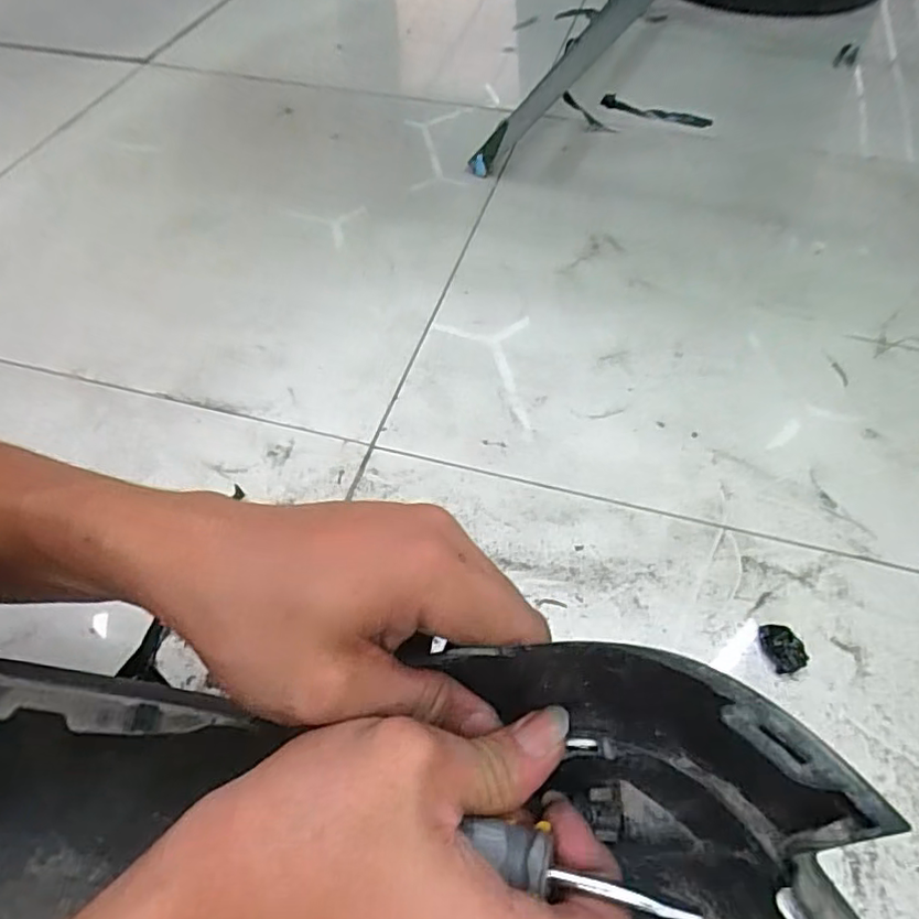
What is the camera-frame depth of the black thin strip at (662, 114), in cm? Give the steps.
Edges: (600, 99), (711, 126)
Physical span across the view ≈ 14.9 cm
Span in the image = √((711 − 600)² + (126 − 99)²) = 114 px
Focal length ≈ 660 px
Depth = focal length × physical span ÷ span in the image = 660 × 14.9 ÷ 114 = 86.3 cm
